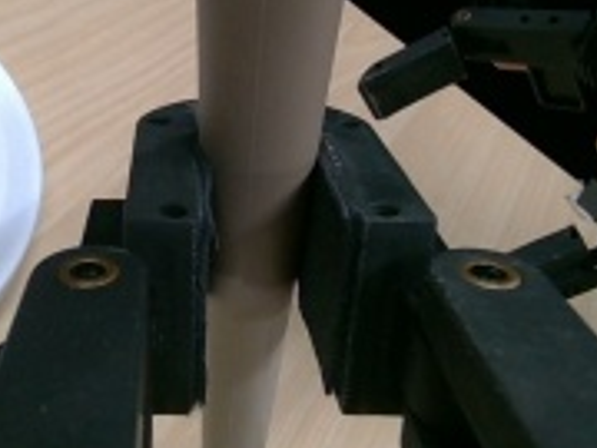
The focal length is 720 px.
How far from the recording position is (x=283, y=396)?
11.12 inches

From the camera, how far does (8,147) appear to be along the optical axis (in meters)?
0.267

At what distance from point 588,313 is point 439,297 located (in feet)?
1.244

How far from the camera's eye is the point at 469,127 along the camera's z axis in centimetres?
50.1

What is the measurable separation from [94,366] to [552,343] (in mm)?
40

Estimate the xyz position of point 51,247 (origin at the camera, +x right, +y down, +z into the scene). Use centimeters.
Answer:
(-9.4, 0.9, 26.5)

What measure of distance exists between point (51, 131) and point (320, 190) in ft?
0.774

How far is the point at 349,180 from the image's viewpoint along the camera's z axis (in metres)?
0.091

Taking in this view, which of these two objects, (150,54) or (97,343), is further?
(150,54)

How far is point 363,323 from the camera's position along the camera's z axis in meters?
0.086

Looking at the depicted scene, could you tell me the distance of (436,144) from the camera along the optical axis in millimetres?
464

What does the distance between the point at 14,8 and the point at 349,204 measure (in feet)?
1.006

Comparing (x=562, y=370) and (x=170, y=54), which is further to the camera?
(x=170, y=54)

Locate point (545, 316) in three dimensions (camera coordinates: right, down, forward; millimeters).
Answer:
(23, 9, 73)

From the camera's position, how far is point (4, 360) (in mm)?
61

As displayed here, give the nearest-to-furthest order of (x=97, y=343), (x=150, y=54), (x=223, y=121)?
(x=97, y=343) < (x=223, y=121) < (x=150, y=54)

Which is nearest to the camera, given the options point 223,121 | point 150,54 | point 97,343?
point 97,343

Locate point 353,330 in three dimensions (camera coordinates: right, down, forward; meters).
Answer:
(0.006, 0.012, 0.087)

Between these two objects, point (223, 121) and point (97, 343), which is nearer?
point (97, 343)

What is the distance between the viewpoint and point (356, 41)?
19.61 inches

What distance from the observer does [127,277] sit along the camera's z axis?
0.073 meters
